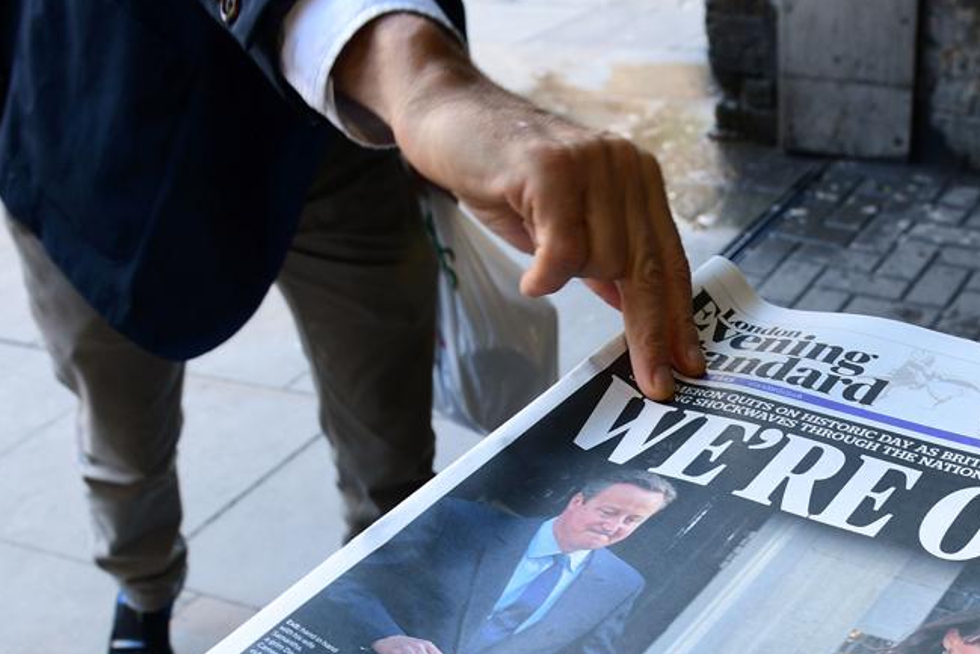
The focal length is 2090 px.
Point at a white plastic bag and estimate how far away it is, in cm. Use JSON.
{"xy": [485, 322], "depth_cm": 267.0}
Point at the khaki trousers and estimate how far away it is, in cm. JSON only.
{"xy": [343, 348], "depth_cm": 261.1}
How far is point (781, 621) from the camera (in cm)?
165.5
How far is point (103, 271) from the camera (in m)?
2.27
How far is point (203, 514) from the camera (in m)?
3.40
